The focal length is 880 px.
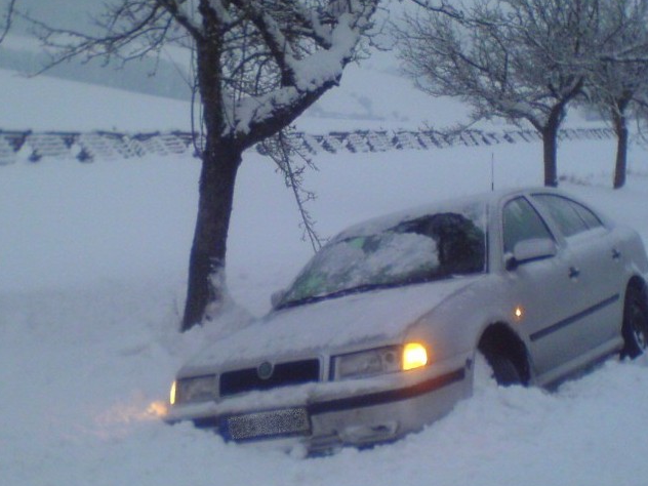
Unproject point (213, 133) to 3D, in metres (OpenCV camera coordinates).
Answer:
(-0.94, -0.93, 7.50)

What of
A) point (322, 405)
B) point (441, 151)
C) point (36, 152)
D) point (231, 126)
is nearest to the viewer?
point (322, 405)

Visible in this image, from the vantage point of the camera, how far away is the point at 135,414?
560 cm

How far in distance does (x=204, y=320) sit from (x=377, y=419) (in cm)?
361

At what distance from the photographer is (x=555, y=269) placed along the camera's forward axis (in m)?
5.95

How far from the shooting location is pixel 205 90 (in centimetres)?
737

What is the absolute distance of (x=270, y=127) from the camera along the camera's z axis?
751cm

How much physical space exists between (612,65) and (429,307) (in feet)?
43.3

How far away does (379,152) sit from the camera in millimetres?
16060

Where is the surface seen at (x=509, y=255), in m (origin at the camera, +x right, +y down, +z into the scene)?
(1.16, 0.08, 5.55)

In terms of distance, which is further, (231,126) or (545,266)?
(231,126)

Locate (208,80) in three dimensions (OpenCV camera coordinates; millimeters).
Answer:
(-964, -1355, 7343)

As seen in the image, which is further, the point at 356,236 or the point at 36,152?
the point at 36,152

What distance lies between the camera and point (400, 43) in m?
13.1

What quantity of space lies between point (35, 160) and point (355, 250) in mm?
18437

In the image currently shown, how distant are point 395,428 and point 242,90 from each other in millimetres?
4361

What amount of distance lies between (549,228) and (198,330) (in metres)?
3.05

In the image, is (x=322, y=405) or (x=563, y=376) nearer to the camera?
(x=322, y=405)

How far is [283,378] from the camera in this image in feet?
15.3

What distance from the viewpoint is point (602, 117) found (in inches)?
838

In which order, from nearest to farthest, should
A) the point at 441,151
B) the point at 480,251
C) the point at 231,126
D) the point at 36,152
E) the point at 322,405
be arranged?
1. the point at 322,405
2. the point at 480,251
3. the point at 231,126
4. the point at 441,151
5. the point at 36,152

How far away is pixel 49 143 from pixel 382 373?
21.4 metres

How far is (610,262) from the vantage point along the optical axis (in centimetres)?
686
